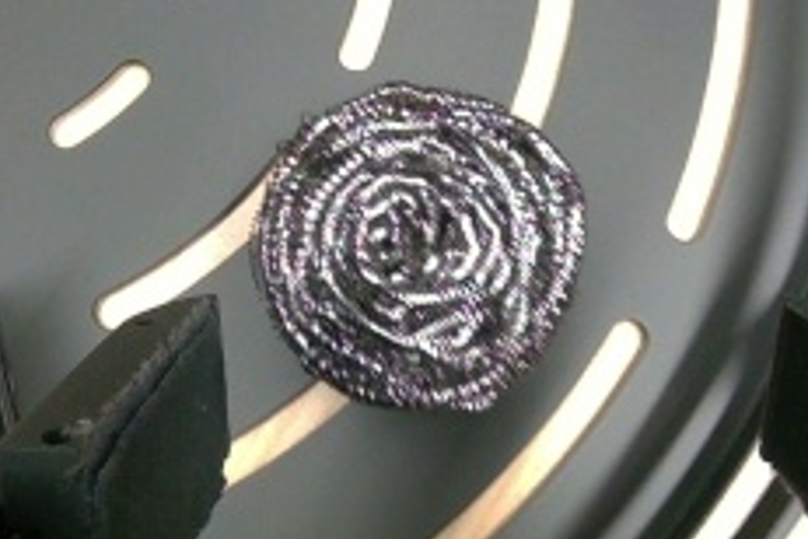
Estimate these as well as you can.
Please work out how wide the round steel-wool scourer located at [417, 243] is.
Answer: 5.3 centimeters.
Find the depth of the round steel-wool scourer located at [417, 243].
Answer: 12.2 centimeters.
